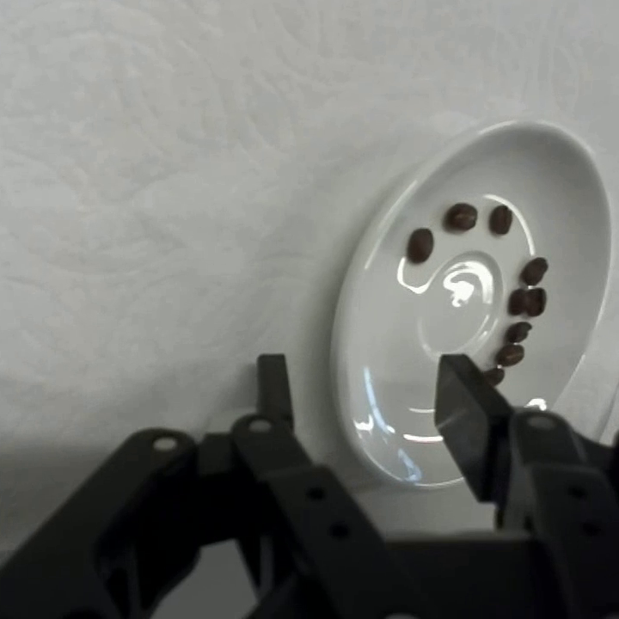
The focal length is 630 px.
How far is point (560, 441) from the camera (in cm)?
11.9
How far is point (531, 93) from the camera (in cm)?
19.1
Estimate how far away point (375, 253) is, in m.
0.17
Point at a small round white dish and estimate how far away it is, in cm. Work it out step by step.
Pixel: (422, 310)
Opposite edges: (374, 469), (566, 132)
Apparent span = sqrt((566 - 374)^2 + (469 - 132)^2) = 388 px
Real span ≈ 11.3 cm
Depth = focal length * real span / apparent span = 630 * 11.3 / 388 = 18.3 cm
